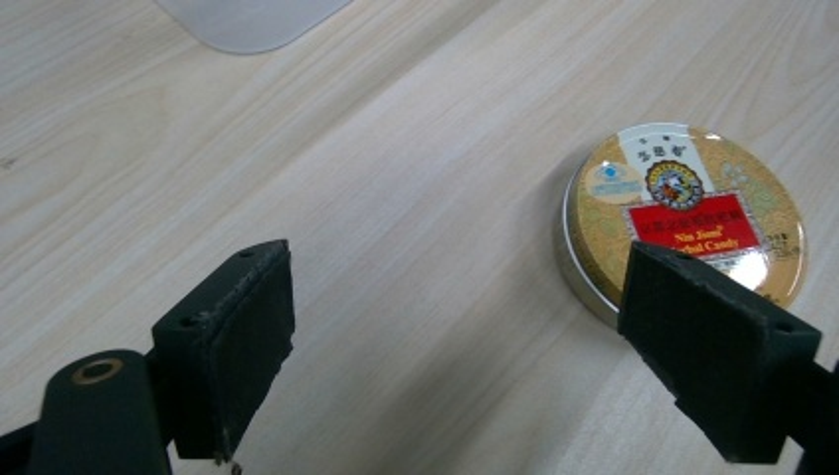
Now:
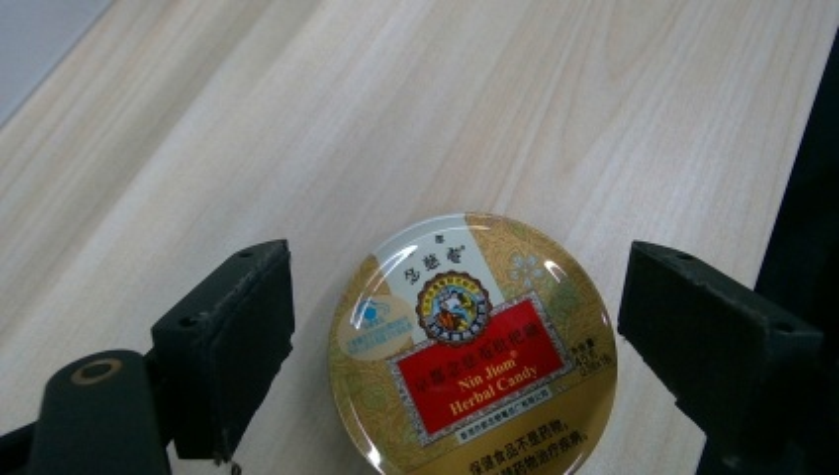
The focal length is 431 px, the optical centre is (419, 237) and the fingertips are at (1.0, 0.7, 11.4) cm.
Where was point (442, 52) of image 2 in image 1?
[653, 39]
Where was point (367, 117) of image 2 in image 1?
[590, 69]
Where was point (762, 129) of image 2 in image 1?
out of view
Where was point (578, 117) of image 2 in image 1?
[761, 106]
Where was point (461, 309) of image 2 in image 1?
[680, 187]
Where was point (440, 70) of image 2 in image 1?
[650, 50]
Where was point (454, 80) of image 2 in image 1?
[661, 59]
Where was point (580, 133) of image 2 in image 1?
[762, 117]
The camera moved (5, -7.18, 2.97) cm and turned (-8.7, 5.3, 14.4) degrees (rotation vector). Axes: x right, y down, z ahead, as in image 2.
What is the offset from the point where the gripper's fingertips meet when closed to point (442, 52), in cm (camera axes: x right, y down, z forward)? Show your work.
Match in image 1: (653, 39)
Lens distortion: small
Corrected for the turn = (653, 39) rotated by (8.7, -5.3, -14.4) degrees = (557, -88)
Shift in y = -88 - 52 = -140 px
Pixels from centre = -88 - 237 = -325 px
Depth = (focal length · move down - pixels from centre · move ahead) / shift = (431 · (-7.18) - (-325) · 2.97) / (-140) = (-3094.58 - (-965.25)) / (-140) = -2129.33 / (-140) = 15.2 cm
Right of the camera = (x - centre x) · depth / focal length = (442 - 419) · 15.2 / 431 = 0.8 cm
Down from the camera = (y - centre y) · depth / focal length = (52 - 237) · 15.2 / 431 = -6.5 cm
From the fingertips = (right, down, depth) - fingertips = (0.8, -6.5, 15.2) - (1.0, 0.7, 11.4) = (-0.2, -7.2, 3.8) cm
Is that point where the fingertips would close? no
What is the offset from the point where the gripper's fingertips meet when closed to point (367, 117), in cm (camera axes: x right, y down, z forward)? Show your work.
Match in image 1: (590, 69)
Lens distortion: small
Corrected for the turn = (590, 69) rotated by (8.7, -5.3, -14.4) degrees = (500, -41)
Shift in y = -41 - 117 = -158 px
Pixels from centre = -41 - 237 = -278 px
Depth = (focal length · move down - pixels from centre · move ahead) / shift = (431 · (-7.18) - (-278) · 2.97) / (-158) = (-3094.58 - (-825.66)) / (-158) = -2268.92 / (-158) = 14.4 cm
Right of the camera = (x - centre x) · depth / focal length = (367 - 419) · 14.4 / 431 = -1.7 cm
Down from the camera = (y - centre y) · depth / focal length = (117 - 237) · 14.4 / 431 = -4.0 cm
From the fingertips = (right, down, depth) - fingertips = (-1.7, -4.0, 14.4) - (1.0, 0.7, 11.4) = (-2.7, -4.7, 3.0) cm
Is that point where the fingertips would close? no
